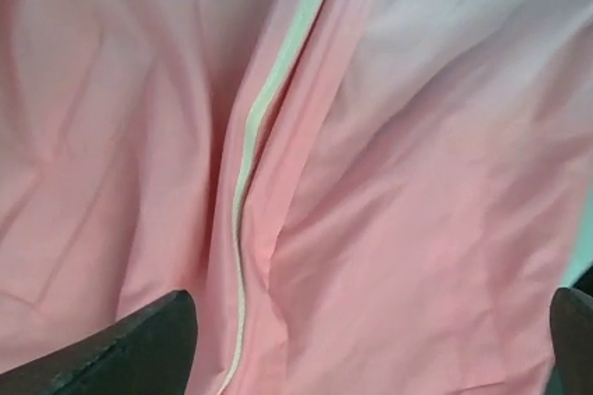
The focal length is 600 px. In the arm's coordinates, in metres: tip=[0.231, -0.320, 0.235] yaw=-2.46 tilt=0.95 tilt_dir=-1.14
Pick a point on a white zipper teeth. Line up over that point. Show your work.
White zipper teeth: at (249, 166)
Going straight down, the gripper lands at: (252, 264)
Offset right in the picture ≈ -0.003 m
Offset up in the picture ≈ 0.059 m
Picture right, in the arm's axes = (cos(yaw), sin(yaw)) = (cos(-2.46), sin(-2.46)) = (-0.777, -0.630)
Picture up, in the arm's axes = (-sin(yaw), cos(yaw)) = (0.630, -0.777)
Move = offset right × picture right + offset up × picture up = -0.003 × (-0.777, -0.630) + 0.059 × (0.630, -0.777) = (0.040, -0.044) m
Goal = tip + move = (0.231, -0.320) + (0.040, -0.044) = (0.271, -0.364) m
Distance to move = √(0.040² + (-0.044)²) = 0.059 m
Lined up already (within 0.02 m)? 0.059 ≥ 0.02, so no
